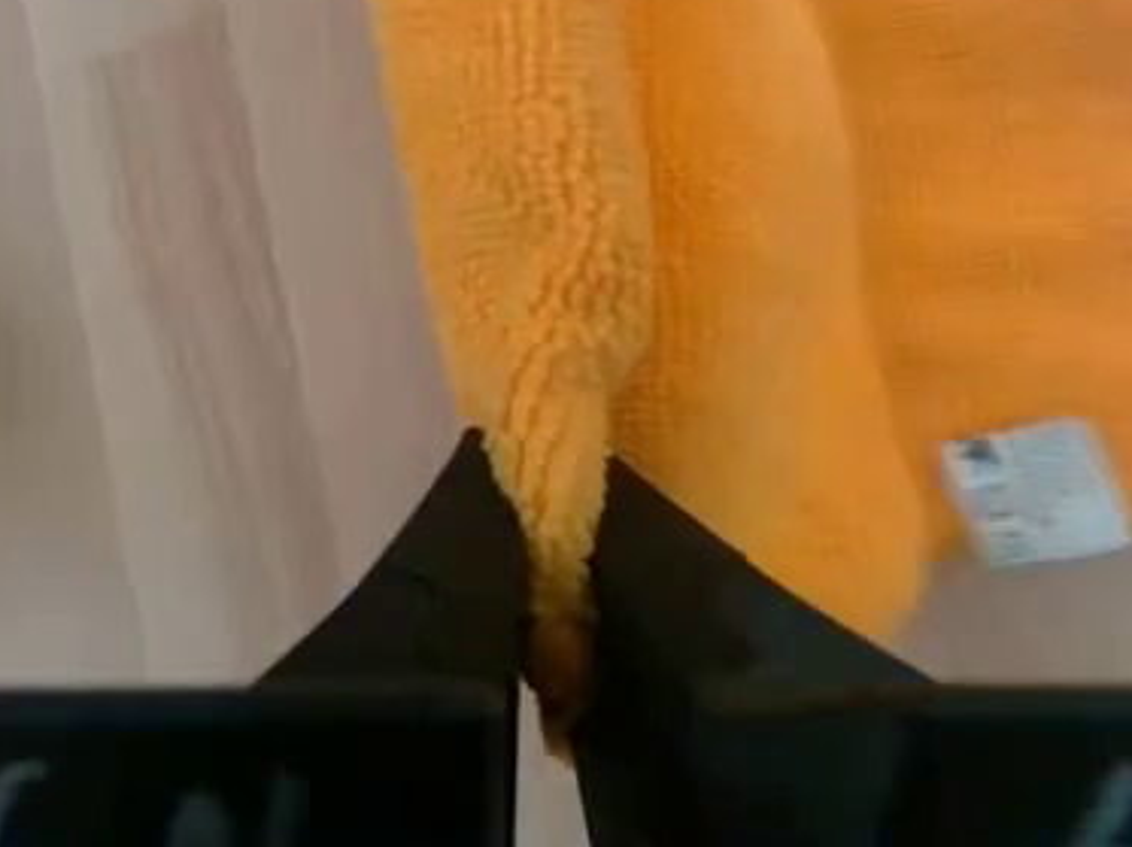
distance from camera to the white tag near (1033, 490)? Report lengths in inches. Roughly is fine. 6
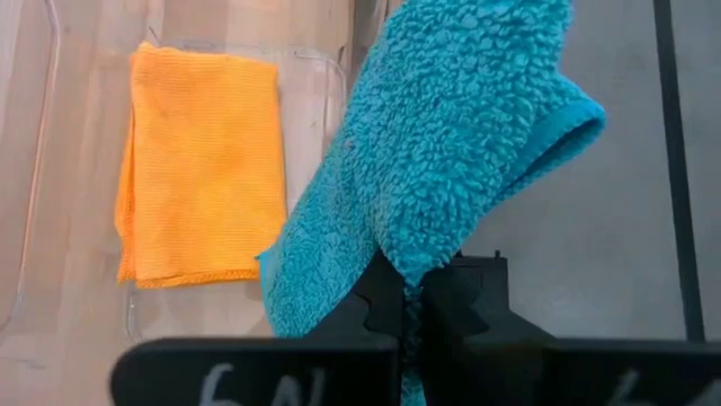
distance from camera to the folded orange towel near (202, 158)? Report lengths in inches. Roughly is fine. 9
